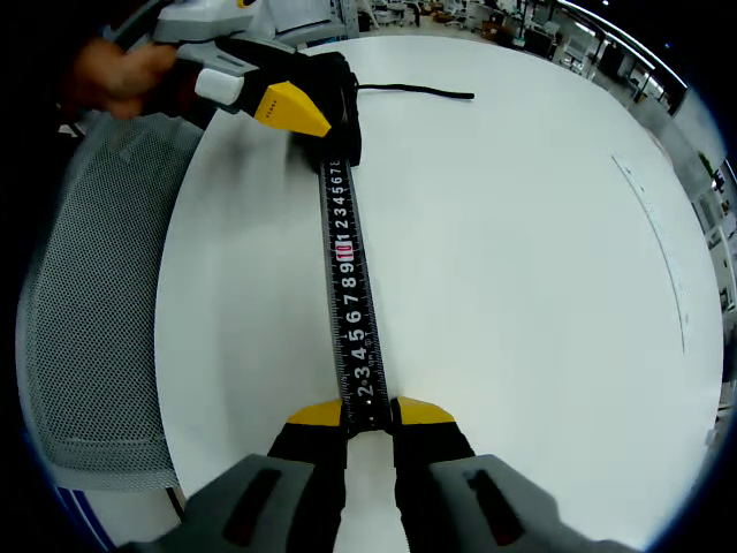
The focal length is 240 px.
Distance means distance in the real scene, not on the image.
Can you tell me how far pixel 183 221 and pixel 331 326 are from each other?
18.5 cm

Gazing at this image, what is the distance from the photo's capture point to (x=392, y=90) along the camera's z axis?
21.7cm

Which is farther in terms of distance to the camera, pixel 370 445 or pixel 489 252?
pixel 489 252

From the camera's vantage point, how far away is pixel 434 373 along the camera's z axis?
0.420 feet

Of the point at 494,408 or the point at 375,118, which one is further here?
the point at 375,118

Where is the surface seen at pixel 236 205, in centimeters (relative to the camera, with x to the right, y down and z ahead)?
(-11.5, -6.7, 17.6)

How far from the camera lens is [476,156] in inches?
6.93

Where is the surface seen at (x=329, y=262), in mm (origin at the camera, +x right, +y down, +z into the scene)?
(-24, -13, 133)

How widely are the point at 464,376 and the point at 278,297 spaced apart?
124 mm

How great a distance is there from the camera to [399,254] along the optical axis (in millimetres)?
151

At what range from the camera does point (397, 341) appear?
0.14 m

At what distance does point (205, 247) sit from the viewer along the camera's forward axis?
16.6cm

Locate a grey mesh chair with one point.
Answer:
(98, 300)

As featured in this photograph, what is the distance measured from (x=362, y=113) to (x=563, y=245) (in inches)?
8.74

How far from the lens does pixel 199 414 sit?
0.12m

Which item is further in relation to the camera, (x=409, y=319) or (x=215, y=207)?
(x=215, y=207)

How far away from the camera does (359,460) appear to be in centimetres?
11.4

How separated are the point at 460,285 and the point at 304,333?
99 millimetres
